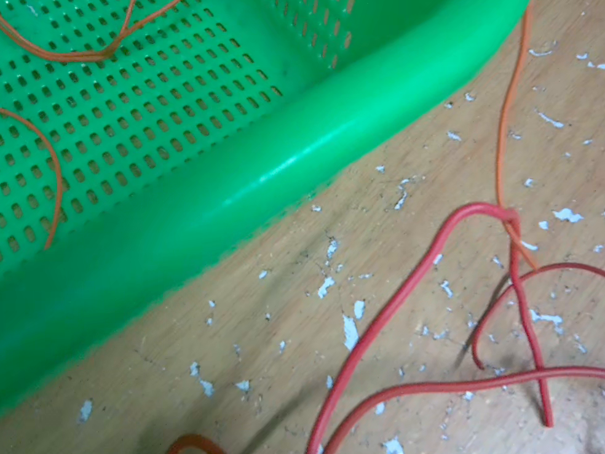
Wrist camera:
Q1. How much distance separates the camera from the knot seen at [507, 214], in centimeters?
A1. 17.4 cm

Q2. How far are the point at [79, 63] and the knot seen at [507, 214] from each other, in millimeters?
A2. 199 mm

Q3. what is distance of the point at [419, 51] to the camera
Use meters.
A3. 0.083 m

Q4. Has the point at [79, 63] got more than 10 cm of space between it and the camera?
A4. Yes

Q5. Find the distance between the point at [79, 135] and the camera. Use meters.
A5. 0.177 m

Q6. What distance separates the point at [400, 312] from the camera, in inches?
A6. 6.2 in

